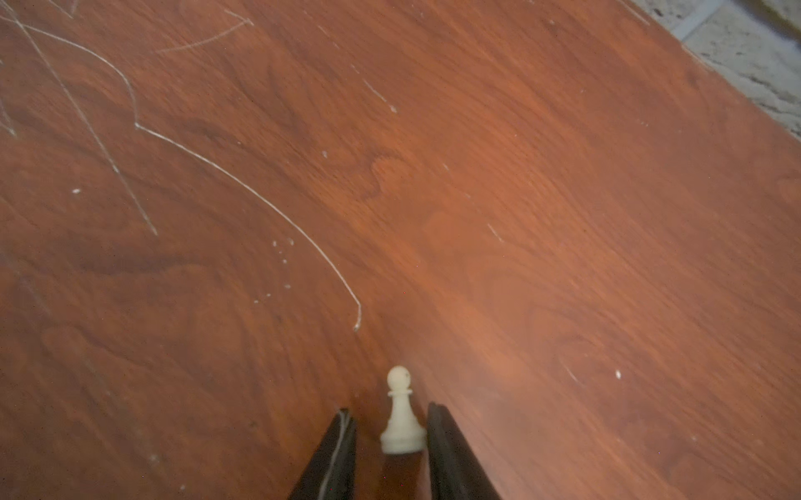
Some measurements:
Required end-effector translation to the white pawn at (407, 441)?
0.1 in right / 0.1 in down / 0.3 in back
The long curved scratch at (134, 110): lateral and vertical shift needed to align the TCP?
4.1 in left / 3.4 in up
What is the forward (approach-axis) distance from the jaw tips to the long curved scratch at (134, 110)?
2.4 in
